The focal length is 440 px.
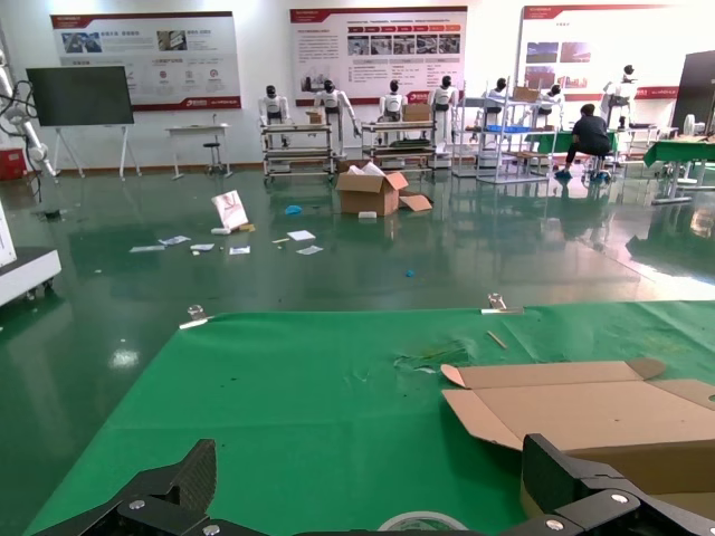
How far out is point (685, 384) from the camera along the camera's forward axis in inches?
21.67

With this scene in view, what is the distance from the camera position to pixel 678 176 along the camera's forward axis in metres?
4.681

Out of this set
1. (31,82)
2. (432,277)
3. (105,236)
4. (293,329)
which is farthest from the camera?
(31,82)

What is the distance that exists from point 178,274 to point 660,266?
3.236 metres

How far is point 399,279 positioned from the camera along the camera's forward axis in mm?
2809

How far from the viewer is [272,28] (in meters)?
5.551

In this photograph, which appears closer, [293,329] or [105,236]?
[293,329]

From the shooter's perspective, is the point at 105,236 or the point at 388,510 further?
the point at 105,236

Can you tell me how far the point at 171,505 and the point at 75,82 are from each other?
6824mm

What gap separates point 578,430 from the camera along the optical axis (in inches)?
17.67

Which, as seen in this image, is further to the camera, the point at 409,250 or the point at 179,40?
the point at 179,40

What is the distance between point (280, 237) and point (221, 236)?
1.724ft

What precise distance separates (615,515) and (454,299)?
97.21 inches

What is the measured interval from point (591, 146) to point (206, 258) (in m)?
4.530

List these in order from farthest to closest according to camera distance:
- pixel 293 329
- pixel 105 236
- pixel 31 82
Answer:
1. pixel 31 82
2. pixel 105 236
3. pixel 293 329

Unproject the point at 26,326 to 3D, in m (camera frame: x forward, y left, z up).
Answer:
(2.177, 1.648, -0.305)

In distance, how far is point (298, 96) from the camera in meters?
5.753

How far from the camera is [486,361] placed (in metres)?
0.648

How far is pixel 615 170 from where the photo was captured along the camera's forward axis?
18.590 ft

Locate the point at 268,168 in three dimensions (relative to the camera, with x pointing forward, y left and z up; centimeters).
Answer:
(555.9, 108.7, 124.0)

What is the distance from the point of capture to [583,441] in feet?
1.405

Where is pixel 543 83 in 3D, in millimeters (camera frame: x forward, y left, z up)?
(5746, -2498, 2415)

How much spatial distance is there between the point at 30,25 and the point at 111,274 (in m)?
4.486
